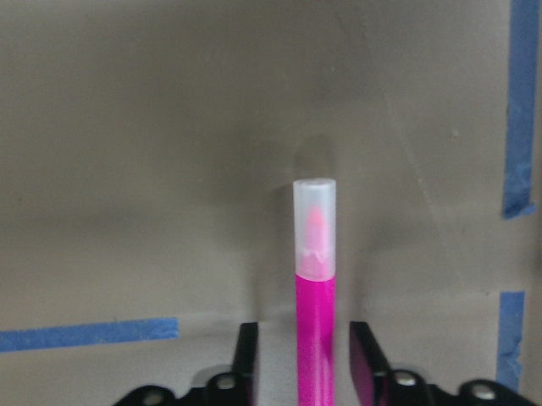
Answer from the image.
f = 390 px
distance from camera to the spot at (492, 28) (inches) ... 5.3
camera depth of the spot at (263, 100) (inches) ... 5.6
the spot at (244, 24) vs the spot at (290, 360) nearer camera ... spot at (244, 24)
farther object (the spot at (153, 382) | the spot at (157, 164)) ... spot at (153, 382)
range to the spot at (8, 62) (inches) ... 5.6
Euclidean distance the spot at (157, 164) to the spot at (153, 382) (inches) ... 3.8
